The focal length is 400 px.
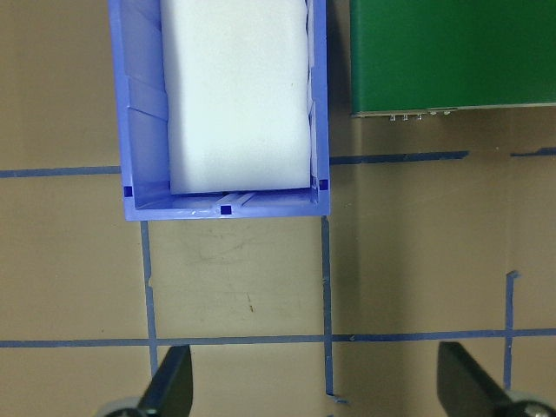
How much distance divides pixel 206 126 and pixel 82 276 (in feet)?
0.899

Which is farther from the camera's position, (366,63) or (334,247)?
(334,247)

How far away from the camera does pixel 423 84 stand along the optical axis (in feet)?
1.416

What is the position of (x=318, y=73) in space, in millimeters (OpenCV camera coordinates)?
(34, -126, 374)

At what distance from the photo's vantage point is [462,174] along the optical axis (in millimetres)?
509

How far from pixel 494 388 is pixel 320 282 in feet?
1.394

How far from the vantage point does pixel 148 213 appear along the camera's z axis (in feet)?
1.297

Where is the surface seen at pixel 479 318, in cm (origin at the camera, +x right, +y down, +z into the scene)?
(26.2, 14.4, 52.9)

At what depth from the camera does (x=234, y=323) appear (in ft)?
1.797

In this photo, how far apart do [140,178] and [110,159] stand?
154 mm

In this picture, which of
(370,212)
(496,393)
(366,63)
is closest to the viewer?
(496,393)

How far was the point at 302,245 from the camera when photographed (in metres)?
0.530

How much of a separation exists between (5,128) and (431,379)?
2.172 feet

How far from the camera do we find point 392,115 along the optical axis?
1.465 feet

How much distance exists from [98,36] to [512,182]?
558 mm

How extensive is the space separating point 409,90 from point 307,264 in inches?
9.75

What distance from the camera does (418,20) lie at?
425 mm

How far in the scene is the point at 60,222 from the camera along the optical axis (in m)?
0.544

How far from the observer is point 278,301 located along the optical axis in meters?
0.541

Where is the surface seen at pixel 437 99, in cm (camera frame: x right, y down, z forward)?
(16.8, -11.8, 43.2)

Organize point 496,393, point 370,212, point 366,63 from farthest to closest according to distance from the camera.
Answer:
point 370,212 > point 366,63 > point 496,393

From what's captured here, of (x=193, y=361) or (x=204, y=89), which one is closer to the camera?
(x=204, y=89)
